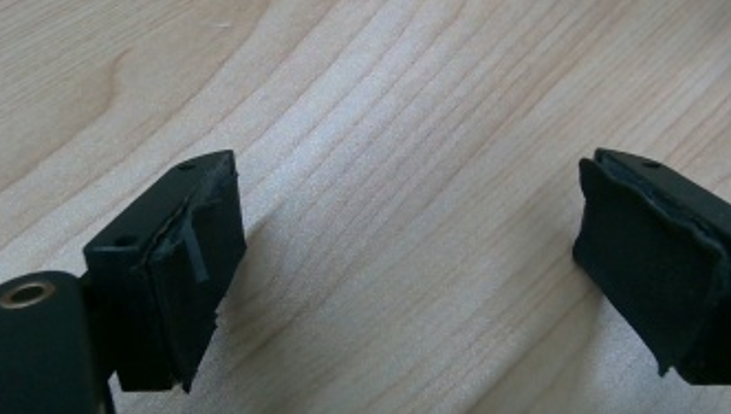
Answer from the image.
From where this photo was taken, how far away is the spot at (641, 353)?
93 millimetres
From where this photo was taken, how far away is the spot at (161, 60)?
124 millimetres
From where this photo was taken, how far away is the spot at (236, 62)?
123 millimetres
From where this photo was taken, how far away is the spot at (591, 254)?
95 millimetres
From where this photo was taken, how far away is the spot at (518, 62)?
121 millimetres
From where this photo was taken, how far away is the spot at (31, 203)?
109 millimetres
